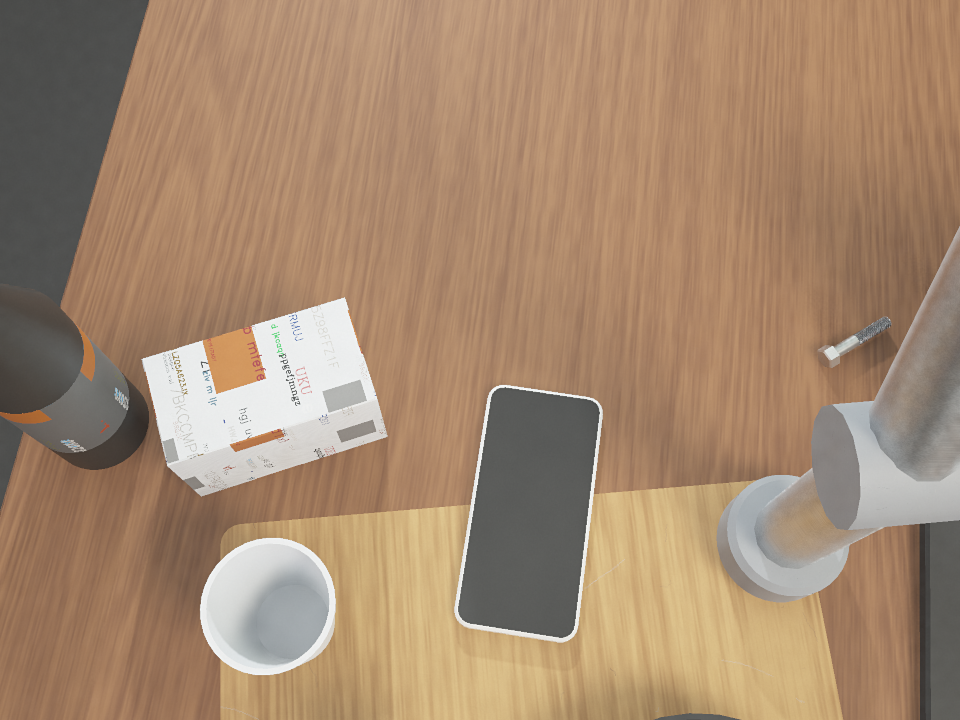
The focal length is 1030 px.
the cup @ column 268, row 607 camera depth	59.6cm
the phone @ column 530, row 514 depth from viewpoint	61.2cm
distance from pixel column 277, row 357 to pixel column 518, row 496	16.5cm
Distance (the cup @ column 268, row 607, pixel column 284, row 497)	6.6cm
